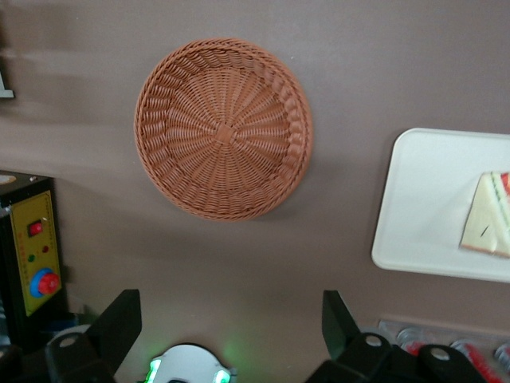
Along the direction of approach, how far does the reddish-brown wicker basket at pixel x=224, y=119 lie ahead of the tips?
39.5 centimetres.
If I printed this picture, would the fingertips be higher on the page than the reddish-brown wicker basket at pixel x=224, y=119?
No.
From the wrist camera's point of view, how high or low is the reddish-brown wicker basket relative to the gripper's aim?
Up 12.0 centimetres.
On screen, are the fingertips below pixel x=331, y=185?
Yes.
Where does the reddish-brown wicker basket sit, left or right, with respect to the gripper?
Left.
